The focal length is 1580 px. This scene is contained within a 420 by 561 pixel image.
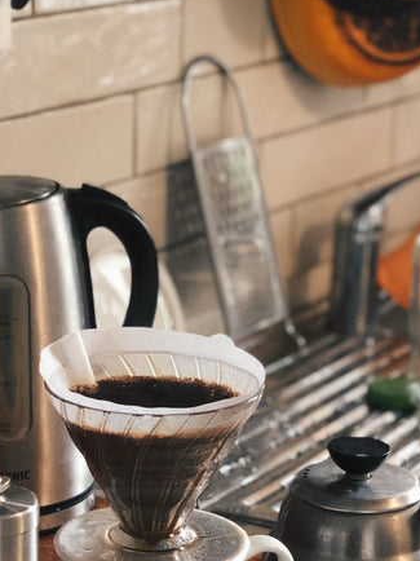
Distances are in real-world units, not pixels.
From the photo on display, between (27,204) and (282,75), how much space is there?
0.82m

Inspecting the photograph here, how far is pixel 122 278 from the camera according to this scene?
164cm

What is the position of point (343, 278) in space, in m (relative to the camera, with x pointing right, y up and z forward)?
(0.17, 0.00, 2.05)

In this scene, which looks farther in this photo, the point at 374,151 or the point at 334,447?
the point at 374,151

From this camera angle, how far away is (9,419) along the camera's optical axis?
49.3 inches

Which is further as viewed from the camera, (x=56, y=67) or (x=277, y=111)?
(x=277, y=111)

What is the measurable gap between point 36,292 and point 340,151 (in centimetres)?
99

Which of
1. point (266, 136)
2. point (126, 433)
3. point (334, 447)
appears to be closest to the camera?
point (126, 433)

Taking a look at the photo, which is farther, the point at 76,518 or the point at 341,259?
the point at 341,259

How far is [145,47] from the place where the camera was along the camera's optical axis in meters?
1.75

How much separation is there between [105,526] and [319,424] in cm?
73

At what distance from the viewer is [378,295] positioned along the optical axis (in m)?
2.16

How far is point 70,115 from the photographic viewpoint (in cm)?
165

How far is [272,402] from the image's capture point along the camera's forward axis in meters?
1.79

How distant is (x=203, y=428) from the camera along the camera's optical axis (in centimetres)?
91

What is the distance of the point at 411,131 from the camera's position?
91.6 inches

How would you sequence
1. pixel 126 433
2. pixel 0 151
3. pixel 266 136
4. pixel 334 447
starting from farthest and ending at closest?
pixel 266 136
pixel 0 151
pixel 334 447
pixel 126 433

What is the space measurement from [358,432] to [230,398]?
77 centimetres

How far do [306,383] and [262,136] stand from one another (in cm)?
33

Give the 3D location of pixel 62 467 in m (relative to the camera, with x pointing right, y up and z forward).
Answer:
(-0.12, -0.15, 1.28)

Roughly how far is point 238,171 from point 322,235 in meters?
0.31

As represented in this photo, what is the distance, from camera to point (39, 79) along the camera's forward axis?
1.60 metres

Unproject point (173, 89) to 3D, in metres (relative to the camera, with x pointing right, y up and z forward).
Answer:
(-0.04, 0.21, 1.81)
